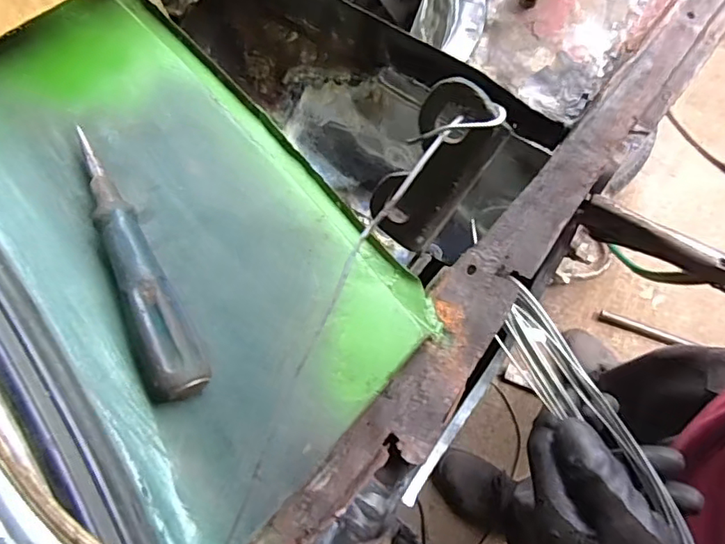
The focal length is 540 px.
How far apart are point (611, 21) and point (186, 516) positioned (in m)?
0.44

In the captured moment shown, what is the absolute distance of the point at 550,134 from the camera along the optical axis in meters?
0.38

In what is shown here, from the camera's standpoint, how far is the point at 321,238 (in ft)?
0.98

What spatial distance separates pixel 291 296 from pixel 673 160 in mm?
1524

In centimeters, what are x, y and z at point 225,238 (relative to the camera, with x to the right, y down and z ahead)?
(-7.5, -1.8, 29.6)

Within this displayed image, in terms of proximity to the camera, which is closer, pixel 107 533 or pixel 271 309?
pixel 107 533

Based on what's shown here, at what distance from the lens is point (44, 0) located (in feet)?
0.97

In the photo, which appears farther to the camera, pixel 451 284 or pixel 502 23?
pixel 502 23

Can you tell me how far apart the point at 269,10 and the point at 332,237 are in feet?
0.82

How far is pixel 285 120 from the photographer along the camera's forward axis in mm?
468

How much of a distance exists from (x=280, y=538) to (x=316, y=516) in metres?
0.02

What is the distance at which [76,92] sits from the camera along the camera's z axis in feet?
1.03

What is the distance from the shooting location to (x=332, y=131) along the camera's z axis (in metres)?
0.45

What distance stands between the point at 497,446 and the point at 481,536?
7.85 inches

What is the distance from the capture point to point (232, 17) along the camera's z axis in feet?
1.47

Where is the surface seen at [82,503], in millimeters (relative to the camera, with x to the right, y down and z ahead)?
(-120, 99, 233)

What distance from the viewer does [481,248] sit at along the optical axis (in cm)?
33.5

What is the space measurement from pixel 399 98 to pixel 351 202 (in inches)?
3.59

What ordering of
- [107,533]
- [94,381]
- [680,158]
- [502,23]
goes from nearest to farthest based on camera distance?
[107,533] < [94,381] < [502,23] < [680,158]

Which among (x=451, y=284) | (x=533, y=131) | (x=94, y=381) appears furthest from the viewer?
(x=533, y=131)

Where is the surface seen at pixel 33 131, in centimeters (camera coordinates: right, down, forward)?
(-18.5, -7.9, 30.5)

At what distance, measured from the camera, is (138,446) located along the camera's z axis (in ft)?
0.84

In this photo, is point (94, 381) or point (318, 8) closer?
point (94, 381)
